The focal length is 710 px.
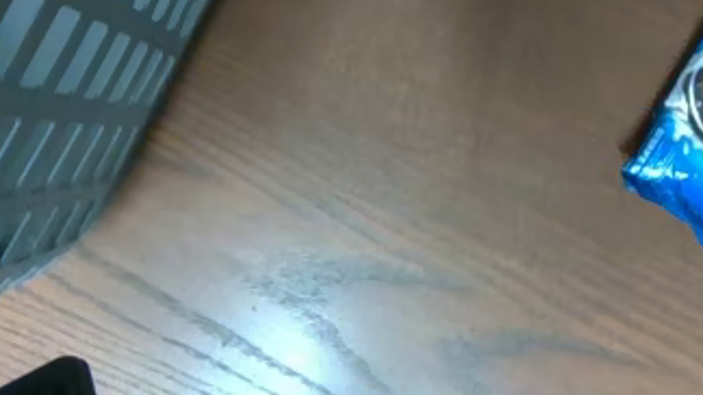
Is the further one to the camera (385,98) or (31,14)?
(385,98)

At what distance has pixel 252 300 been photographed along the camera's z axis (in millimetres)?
378

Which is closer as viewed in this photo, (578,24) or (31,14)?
(31,14)

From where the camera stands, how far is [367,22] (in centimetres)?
36.8

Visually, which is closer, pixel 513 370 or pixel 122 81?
pixel 122 81

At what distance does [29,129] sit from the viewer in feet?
0.78

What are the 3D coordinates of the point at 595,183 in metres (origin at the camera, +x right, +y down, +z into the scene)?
(0.128, -0.007, 0.358)

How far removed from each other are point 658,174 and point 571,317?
87 mm

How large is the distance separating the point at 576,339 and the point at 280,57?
0.700ft

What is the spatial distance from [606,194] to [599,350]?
0.267ft

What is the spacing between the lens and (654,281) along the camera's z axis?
356mm

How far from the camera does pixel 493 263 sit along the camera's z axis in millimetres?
365

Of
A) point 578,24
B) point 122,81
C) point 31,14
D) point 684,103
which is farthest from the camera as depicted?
point 578,24

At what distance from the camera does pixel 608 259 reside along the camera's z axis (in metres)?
0.36

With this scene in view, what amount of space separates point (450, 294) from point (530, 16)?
152mm

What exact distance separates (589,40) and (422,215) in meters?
0.13

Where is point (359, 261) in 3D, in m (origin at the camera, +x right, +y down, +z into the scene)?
(0.005, 0.033, 0.372)

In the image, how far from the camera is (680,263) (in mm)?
355

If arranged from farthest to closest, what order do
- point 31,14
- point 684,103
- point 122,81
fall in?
point 684,103 > point 122,81 > point 31,14

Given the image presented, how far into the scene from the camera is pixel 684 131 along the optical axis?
32.8 cm

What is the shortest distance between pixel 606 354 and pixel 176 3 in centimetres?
27.0

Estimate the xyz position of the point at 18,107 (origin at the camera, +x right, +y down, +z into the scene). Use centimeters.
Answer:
(-9.9, -2.7, 22.0)

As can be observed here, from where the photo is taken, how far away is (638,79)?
1.163 ft
